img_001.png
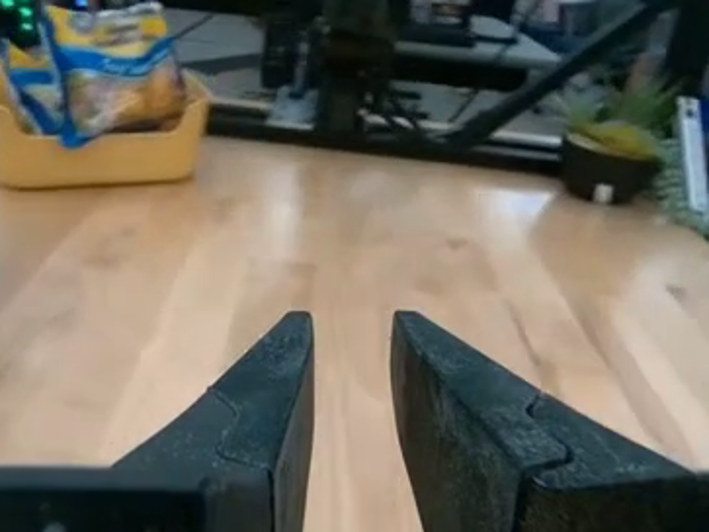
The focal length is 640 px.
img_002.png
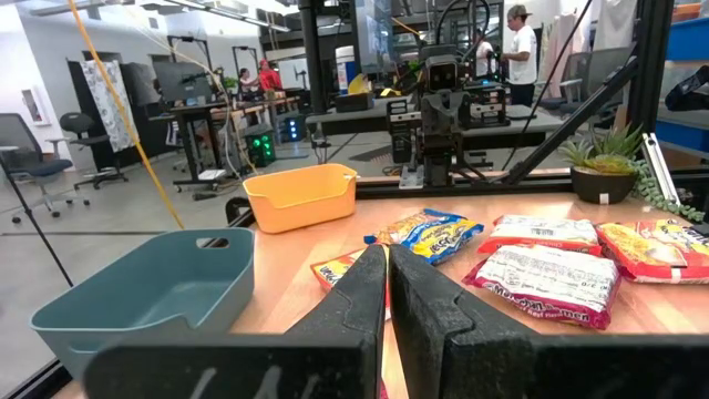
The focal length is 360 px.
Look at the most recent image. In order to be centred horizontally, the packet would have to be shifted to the left.
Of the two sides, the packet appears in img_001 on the left.
